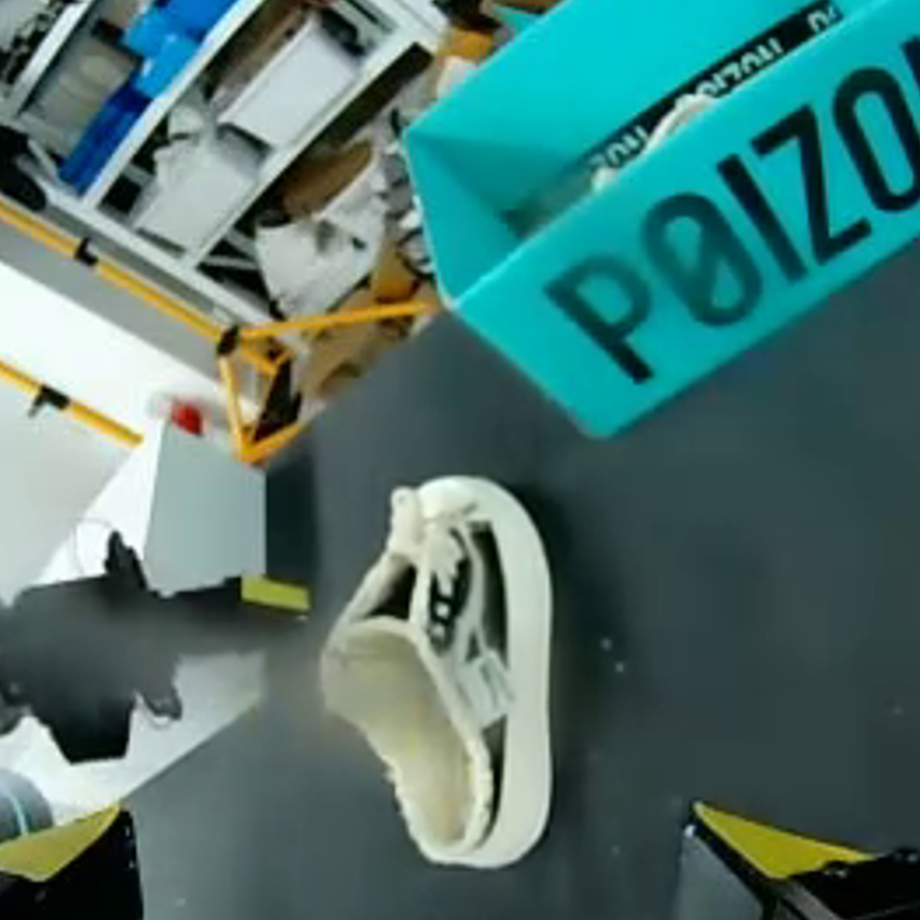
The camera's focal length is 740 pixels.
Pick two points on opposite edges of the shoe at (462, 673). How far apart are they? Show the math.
True size ≈ 13.8 cm
Edge pixels: (320, 673), (550, 673)
Size in the image = 550 − 320 = 230 px
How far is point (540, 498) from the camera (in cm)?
50.8
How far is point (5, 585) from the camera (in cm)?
181.4
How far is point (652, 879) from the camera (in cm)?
34.0
